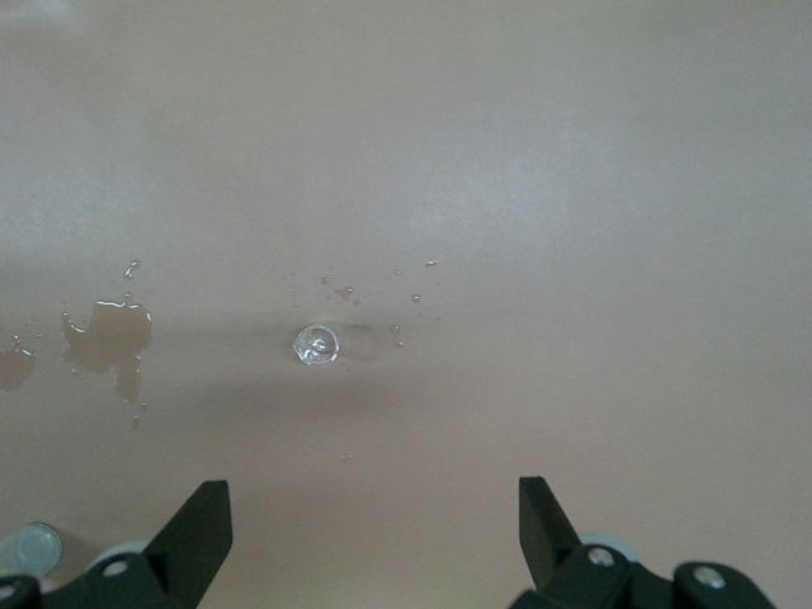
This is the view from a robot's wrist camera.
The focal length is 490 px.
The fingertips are 19.0 in off the work surface.
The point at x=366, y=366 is 0.0 in above the work surface.
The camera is 25.1 in above the work surface.
